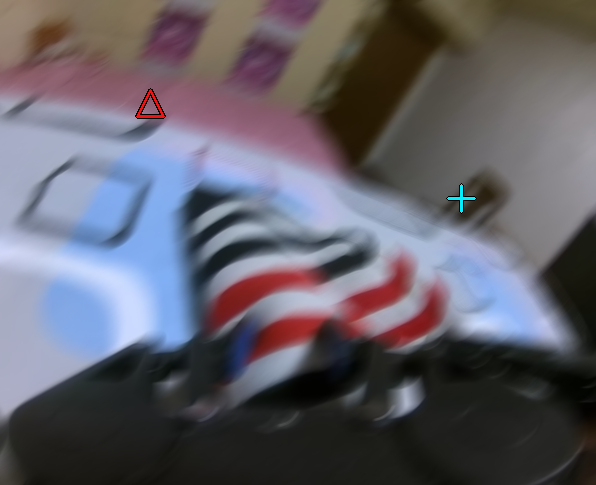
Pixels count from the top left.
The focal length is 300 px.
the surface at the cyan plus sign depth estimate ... 2.271 meters
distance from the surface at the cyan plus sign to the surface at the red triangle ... 2.388 meters
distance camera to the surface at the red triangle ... 1.063 meters
